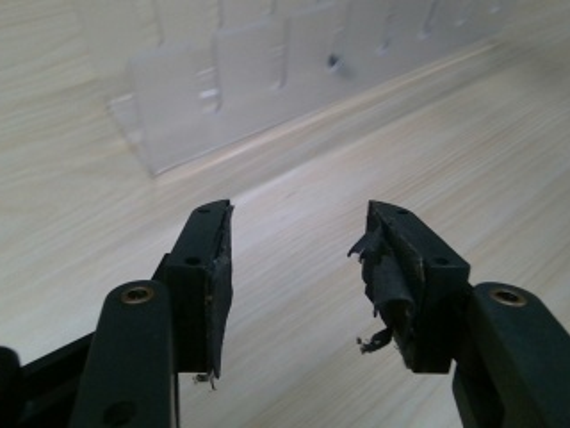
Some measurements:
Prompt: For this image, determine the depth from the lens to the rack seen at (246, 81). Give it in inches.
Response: approx. 7.3 in

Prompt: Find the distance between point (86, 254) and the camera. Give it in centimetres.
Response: approx. 17.0 cm

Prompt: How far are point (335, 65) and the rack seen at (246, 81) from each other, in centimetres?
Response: approx. 6.2 cm

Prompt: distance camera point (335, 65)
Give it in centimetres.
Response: approx. 22.0 cm

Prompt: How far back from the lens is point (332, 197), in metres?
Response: approx. 0.206 m

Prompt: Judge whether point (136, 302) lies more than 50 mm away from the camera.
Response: yes

